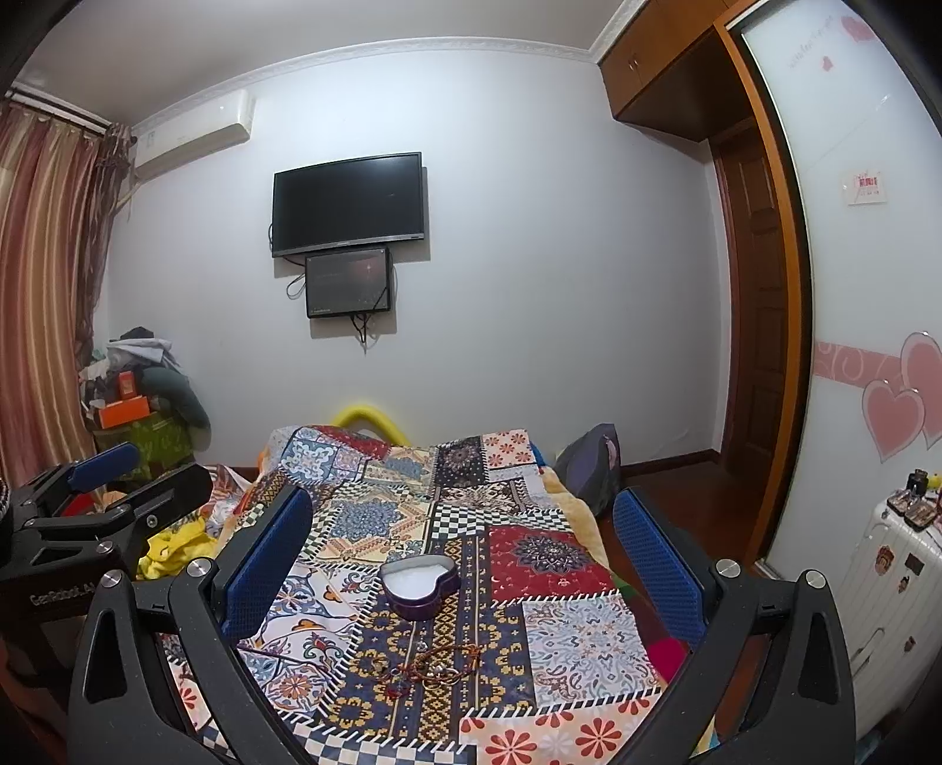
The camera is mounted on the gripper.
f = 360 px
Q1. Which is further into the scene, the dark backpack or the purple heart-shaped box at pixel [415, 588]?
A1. The dark backpack

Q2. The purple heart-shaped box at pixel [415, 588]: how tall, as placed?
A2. 2.8 cm

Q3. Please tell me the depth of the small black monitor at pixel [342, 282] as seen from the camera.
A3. 150.9 cm

